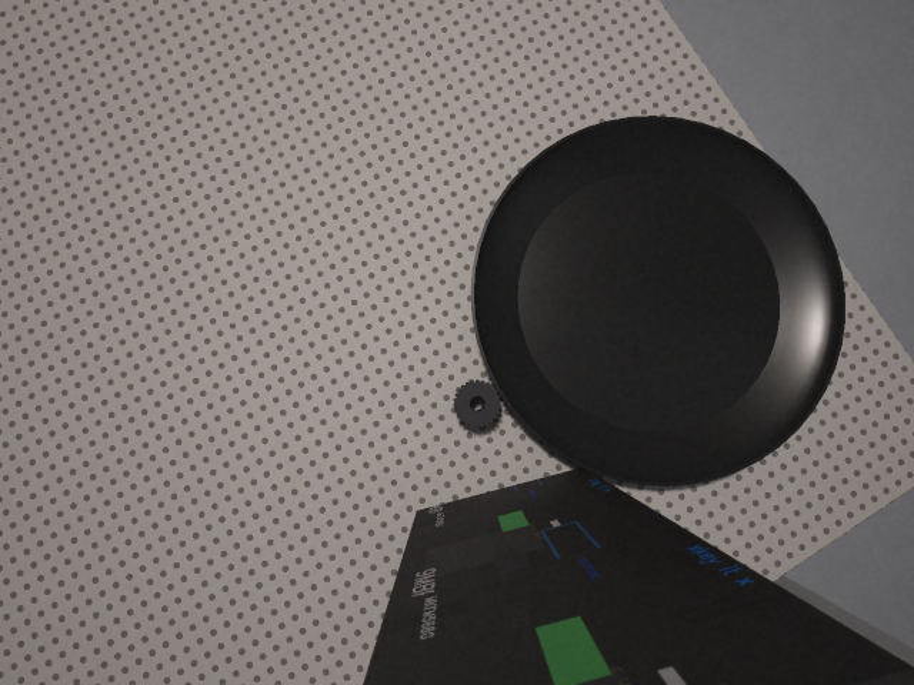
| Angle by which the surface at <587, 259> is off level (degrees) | 0° |
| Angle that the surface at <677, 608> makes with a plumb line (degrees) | 0° |
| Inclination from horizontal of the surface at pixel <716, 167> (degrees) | 23° |
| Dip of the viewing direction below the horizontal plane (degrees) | 85° |
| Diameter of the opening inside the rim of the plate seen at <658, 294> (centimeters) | 24.0 cm |
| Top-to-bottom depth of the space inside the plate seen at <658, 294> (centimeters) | 1.5 cm |
